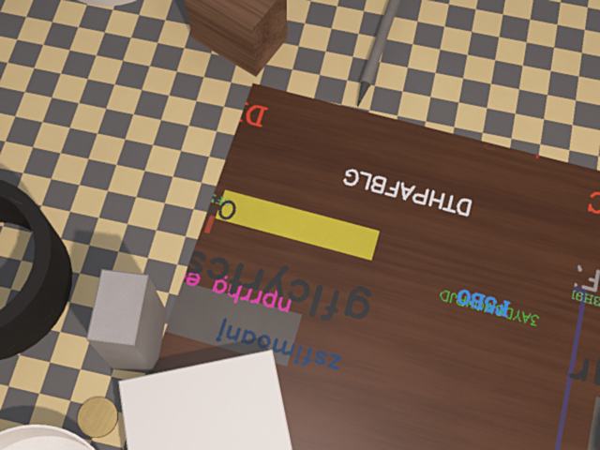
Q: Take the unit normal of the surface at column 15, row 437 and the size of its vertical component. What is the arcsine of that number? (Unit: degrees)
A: about 3°
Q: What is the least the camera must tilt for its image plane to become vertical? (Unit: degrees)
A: about 68°
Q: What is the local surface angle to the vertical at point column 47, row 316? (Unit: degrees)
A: about 0°
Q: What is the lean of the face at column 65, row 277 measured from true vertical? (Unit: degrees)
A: about 0°
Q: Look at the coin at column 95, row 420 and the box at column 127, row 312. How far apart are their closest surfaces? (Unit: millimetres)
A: about 16mm
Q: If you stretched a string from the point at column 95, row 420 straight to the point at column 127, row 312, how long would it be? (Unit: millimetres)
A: about 84mm
